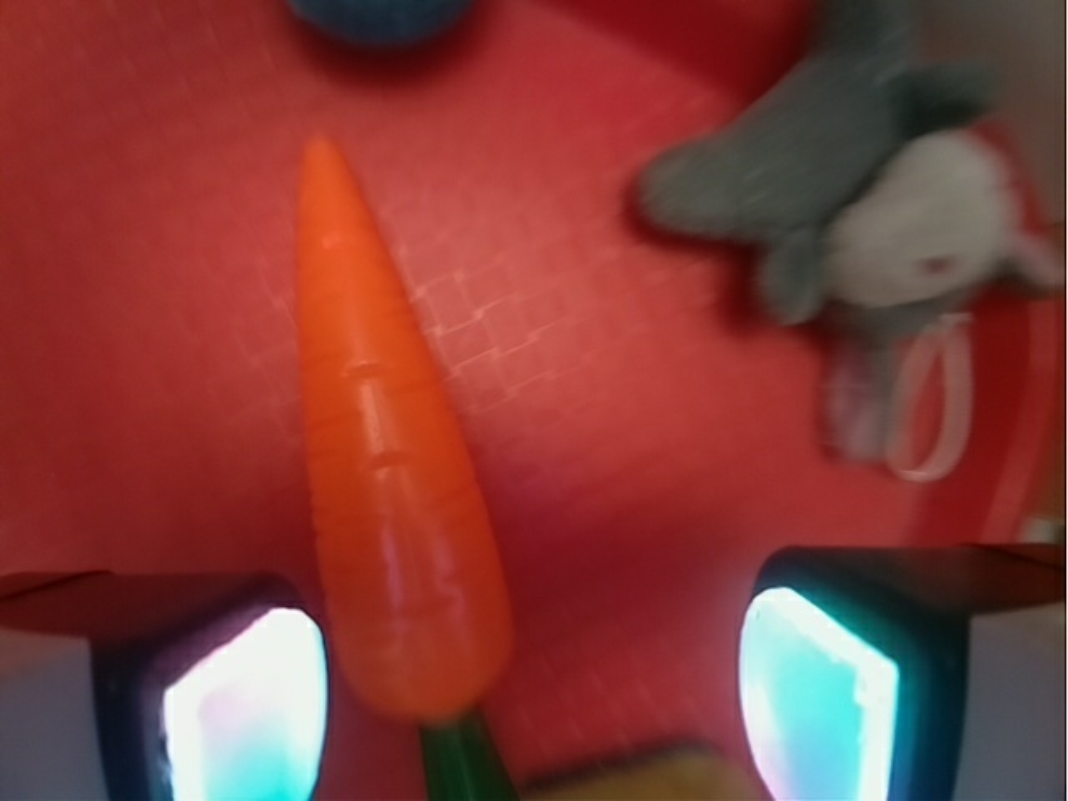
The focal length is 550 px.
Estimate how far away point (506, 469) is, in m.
0.113
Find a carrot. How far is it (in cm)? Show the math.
Pixel: (387, 484)
Edge pixels: (309, 487), (470, 461)
Size in pixels = √((470 - 309)² + (487 - 461)²) = 163 px
True size ≈ 2.5 cm
Depth = focal length × true size / size in pixels = 550 × 2.5 / 163 = 8.4 cm
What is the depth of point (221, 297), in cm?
10.2
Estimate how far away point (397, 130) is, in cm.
10.7
